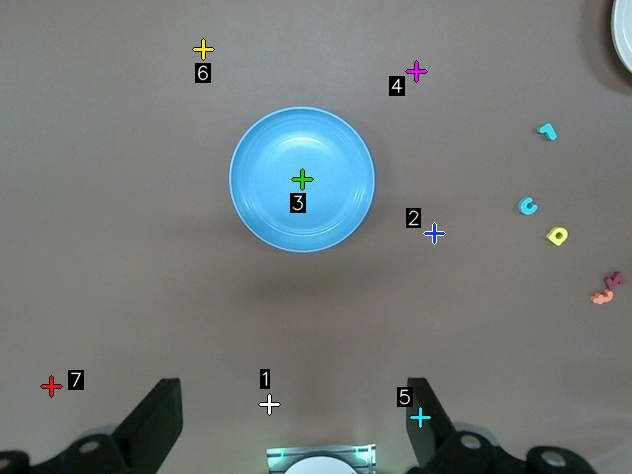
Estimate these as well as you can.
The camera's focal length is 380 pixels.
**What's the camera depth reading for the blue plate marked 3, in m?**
0.536

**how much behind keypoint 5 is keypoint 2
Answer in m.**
0.441

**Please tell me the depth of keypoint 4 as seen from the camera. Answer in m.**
0.505

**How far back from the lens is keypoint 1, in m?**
0.651

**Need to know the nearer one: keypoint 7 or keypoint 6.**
keypoint 6

